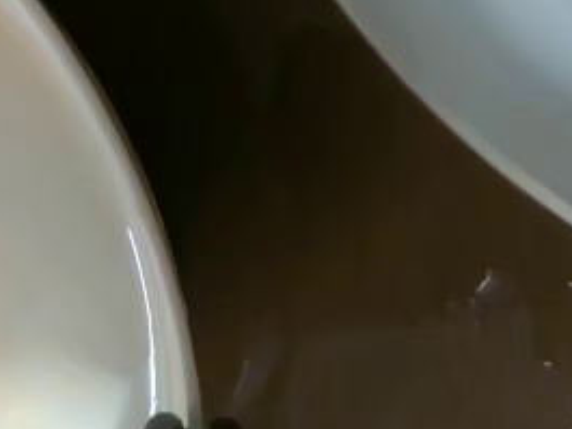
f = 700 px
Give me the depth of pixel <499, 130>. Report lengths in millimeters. About 94 mm
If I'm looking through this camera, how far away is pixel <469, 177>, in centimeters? About 9.8 cm
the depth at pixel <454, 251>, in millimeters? About 103 mm
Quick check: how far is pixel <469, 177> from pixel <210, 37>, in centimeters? About 4.0 cm
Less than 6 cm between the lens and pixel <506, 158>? No
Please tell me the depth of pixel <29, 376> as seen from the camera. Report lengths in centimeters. About 11.7 cm
